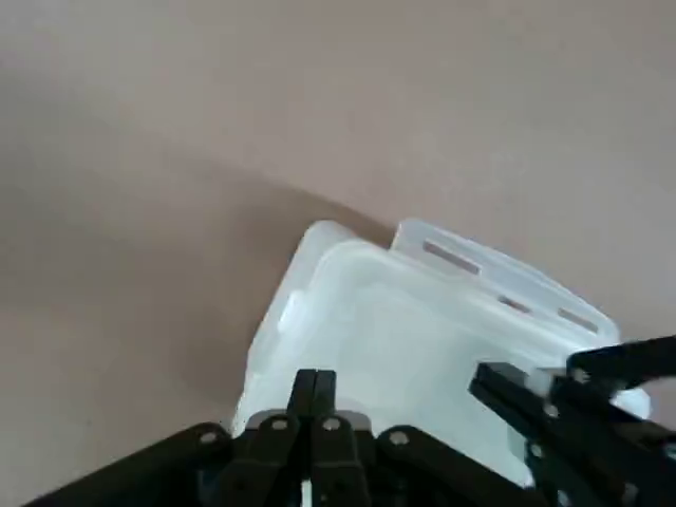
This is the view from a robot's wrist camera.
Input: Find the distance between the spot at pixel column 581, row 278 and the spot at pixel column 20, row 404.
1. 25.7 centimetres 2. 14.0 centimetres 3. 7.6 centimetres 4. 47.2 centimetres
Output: 4. 47.2 centimetres
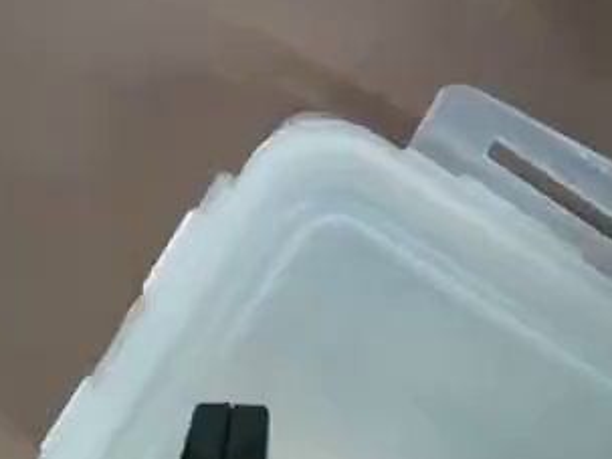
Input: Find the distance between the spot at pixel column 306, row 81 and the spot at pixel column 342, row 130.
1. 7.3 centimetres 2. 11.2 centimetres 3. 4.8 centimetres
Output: 2. 11.2 centimetres
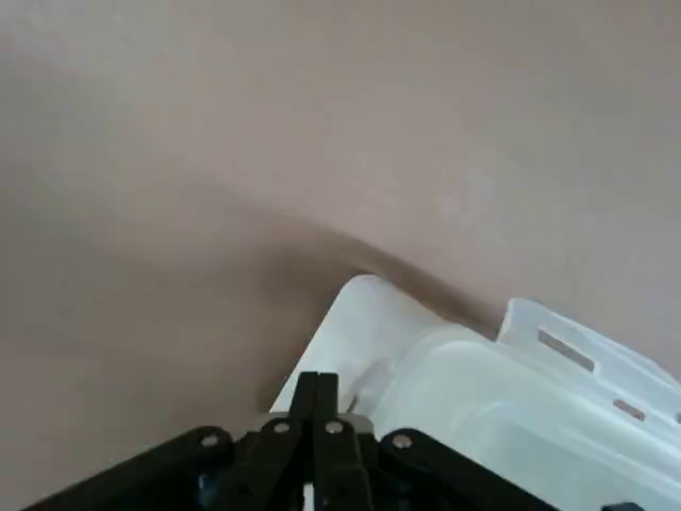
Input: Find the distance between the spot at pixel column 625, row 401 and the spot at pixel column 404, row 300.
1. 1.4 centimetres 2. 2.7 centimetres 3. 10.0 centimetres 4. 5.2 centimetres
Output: 3. 10.0 centimetres
